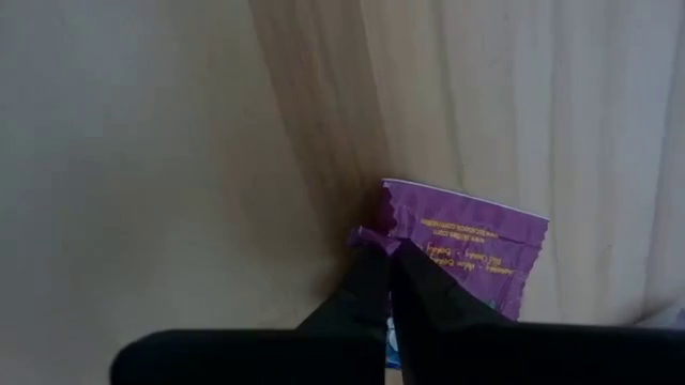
Question: What distance is the purple packet at <465, 257> from the camera at?
Answer: The purple packet at <465, 257> sits about 0.119 m away.

Question: Depth check: which is nearer the camera, point <625, 66> or point <30, 41>?
Answer: It's point <30, 41>.

Question: If I drew a straight line from the purple packet at <465, 257> to point <592, 237>, how long would it be?
Answer: About 0.065 m, straight-line.

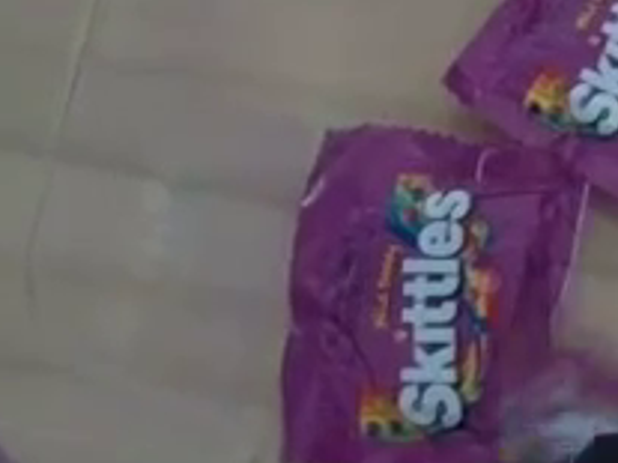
Question: What distance is the blurred purple packet at <607, 407> from the camera at?
Answer: The blurred purple packet at <607, 407> sits about 0.221 m away.

Question: If I drew a straight line from the blurred purple packet at <607, 407> to point <419, 192>, how long would it be?
Answer: About 0.069 m, straight-line.

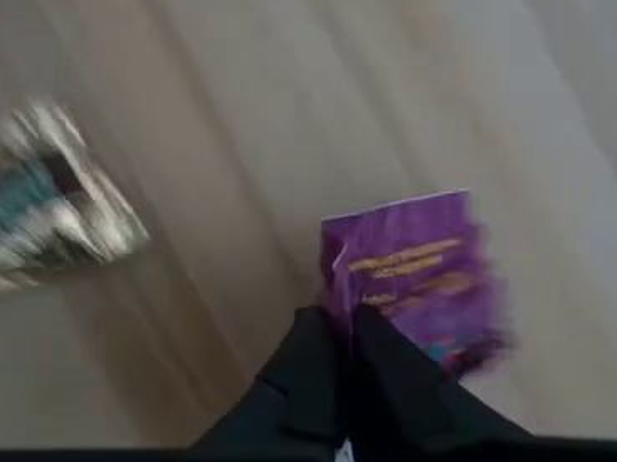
Question: What distance is point <152, 153> from the camera at?
Answer: Point <152, 153> sits about 0.129 m away.

Question: If I drew a straight line from point <318, 360> to the purple packet at <417, 274>, how long would it be?
Answer: About 0.051 m, straight-line.

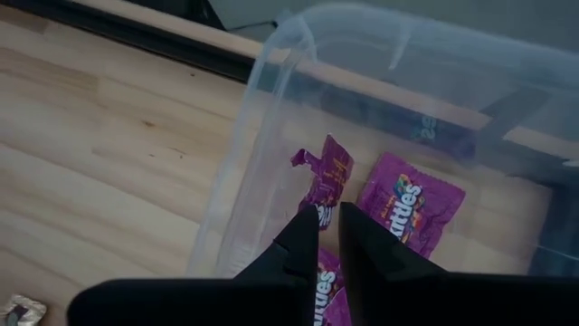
Question: What distance is point <206, 38> from the camera at?
Answer: Point <206, 38> sits about 0.269 m away.

Question: If I drew a straight line from point <314, 37> to point <449, 107>, how long would it be?
Answer: About 0.170 m, straight-line.

